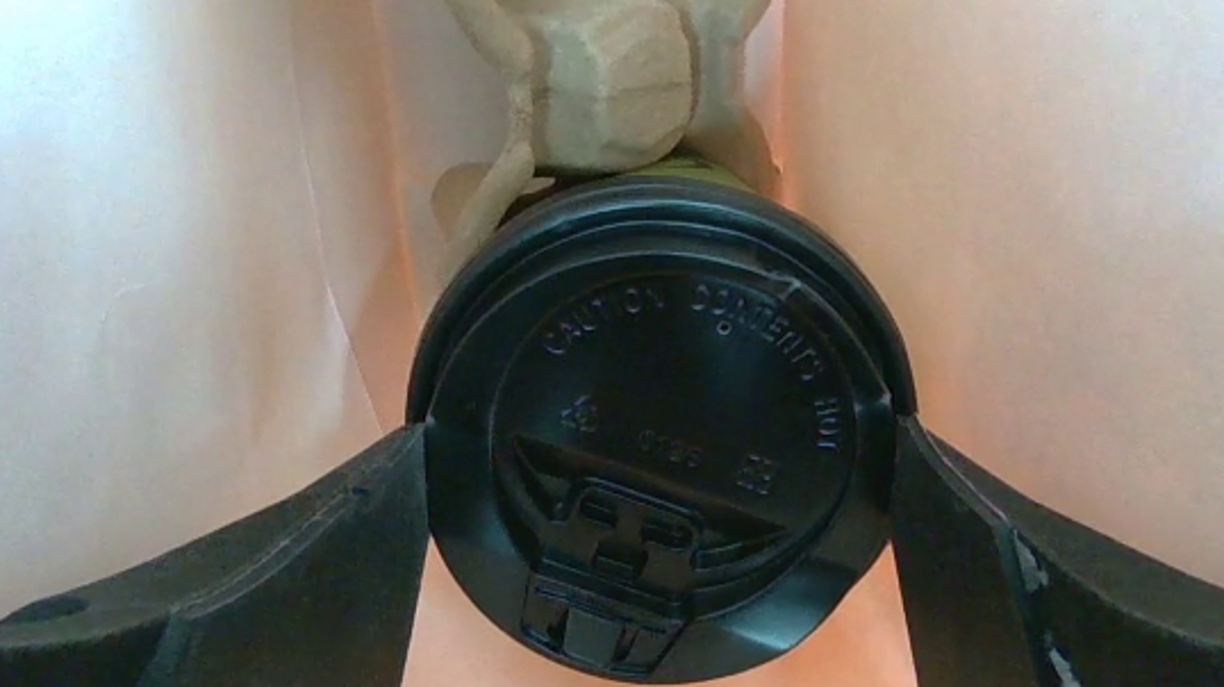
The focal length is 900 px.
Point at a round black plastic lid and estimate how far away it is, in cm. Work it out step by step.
Position in the image: (663, 387)
Edges: (413, 379), (890, 478)
Apparent span = √((890 - 413)² + (478 - 379)²) = 487 px
Real span ≈ 7.7 cm
Distance from the camera = focal length × real span / apparent span = 900 × 7.7 / 487 = 14.2 cm
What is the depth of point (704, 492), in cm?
14.4
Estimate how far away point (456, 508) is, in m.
0.144
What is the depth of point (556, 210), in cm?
13.6
